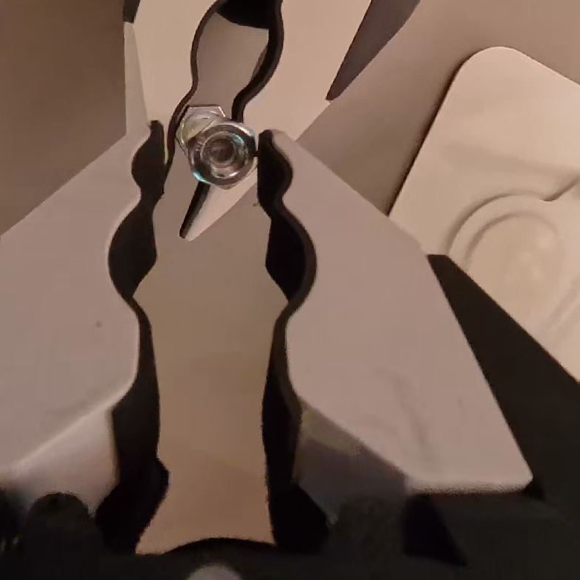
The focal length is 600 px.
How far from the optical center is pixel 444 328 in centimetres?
8.7

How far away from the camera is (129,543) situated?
0.370 m

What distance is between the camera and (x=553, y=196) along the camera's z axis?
1.254ft

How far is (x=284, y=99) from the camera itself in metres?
0.176

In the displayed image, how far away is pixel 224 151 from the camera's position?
0.476 feet
